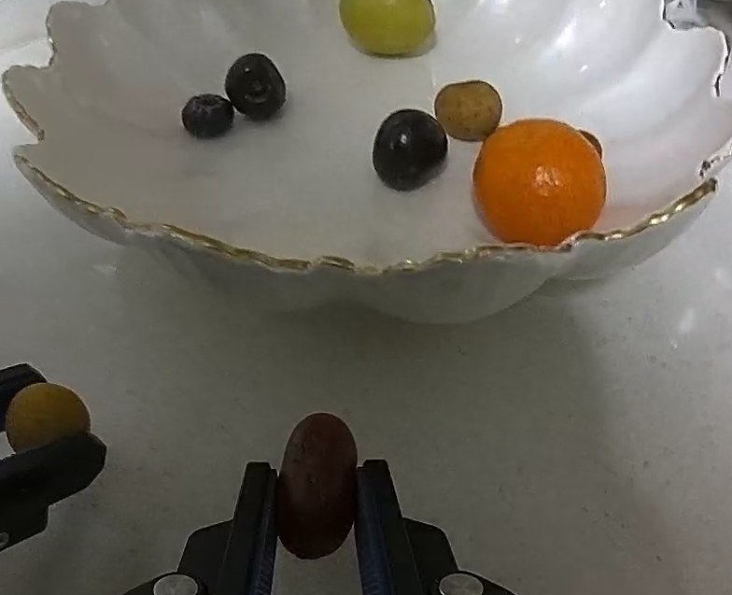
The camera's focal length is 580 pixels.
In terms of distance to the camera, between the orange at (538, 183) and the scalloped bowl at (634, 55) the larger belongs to the scalloped bowl.
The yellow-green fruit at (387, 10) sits 24.2 cm from the camera.
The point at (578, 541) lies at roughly 14.0 cm from the camera.
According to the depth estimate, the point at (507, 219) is 17.9 cm from the camera.
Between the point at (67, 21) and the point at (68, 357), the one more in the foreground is the point at (68, 357).
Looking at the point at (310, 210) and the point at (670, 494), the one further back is the point at (310, 210).
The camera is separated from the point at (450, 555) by 9.0 cm.
